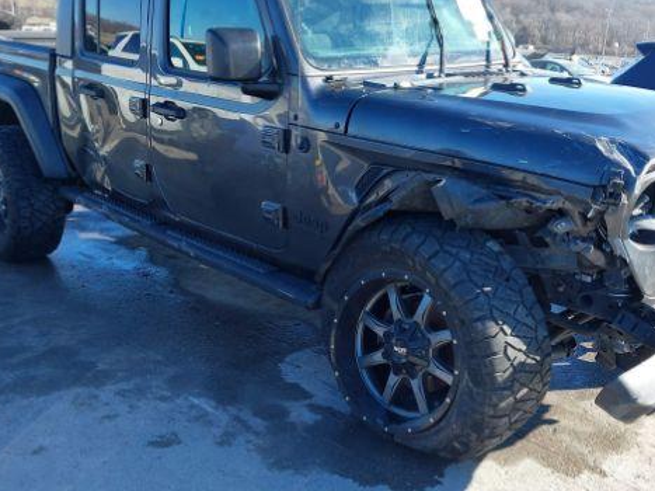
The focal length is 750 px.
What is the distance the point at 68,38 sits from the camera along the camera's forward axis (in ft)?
15.9

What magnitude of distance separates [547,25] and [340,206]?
30828 mm

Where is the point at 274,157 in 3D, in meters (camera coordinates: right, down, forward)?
(-0.25, -0.41, 3.52)

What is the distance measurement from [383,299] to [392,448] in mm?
628

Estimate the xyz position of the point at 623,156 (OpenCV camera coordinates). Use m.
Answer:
(1.02, -0.31, 2.55)

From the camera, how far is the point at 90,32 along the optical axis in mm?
4700

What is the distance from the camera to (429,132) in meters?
2.91

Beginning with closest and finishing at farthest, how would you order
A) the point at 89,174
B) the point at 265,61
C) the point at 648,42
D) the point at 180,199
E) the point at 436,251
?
the point at 436,251 → the point at 265,61 → the point at 180,199 → the point at 89,174 → the point at 648,42

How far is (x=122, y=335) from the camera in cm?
434

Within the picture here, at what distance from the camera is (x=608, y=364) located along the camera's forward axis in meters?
2.92

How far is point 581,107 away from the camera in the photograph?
3014 millimetres

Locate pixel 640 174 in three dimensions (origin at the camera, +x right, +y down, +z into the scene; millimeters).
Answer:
(1065, -241, 2509)

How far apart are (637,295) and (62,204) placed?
3955 mm

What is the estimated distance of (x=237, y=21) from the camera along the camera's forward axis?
3.64m

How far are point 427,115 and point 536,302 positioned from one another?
0.84 meters

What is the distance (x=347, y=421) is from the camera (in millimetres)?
3432

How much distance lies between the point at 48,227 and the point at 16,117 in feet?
3.07

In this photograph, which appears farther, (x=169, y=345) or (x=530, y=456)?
(x=169, y=345)

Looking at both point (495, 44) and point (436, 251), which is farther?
point (495, 44)

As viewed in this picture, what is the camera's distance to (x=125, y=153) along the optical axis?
453 centimetres

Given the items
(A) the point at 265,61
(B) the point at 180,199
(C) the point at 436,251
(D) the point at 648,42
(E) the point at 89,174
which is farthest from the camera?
(D) the point at 648,42

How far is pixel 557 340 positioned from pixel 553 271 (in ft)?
1.30
